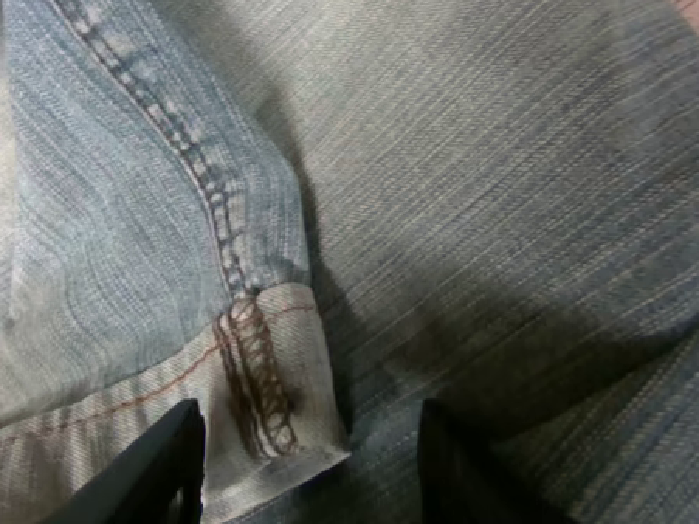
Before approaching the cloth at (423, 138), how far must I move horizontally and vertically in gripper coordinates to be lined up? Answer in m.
right 0.022 m and up 0.048 m
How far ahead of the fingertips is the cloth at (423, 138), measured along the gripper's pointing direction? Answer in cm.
2.6 cm
